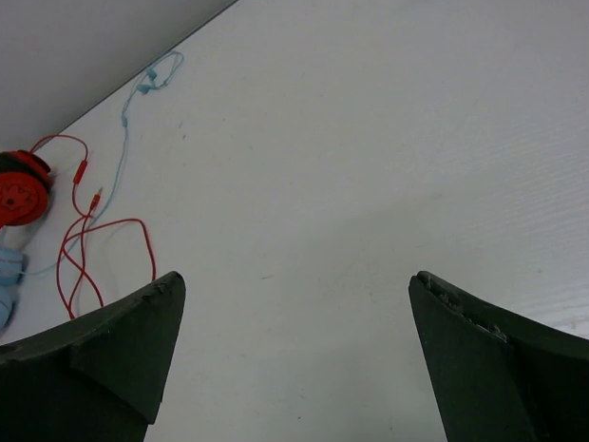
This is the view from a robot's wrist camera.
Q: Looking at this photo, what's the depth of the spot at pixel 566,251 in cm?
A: 19.6 centimetres.
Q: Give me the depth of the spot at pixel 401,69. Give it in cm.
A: 30.9 centimetres.
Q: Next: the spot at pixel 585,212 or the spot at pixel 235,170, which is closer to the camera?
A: The spot at pixel 585,212.
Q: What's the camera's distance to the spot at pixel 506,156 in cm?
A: 23.3 centimetres.
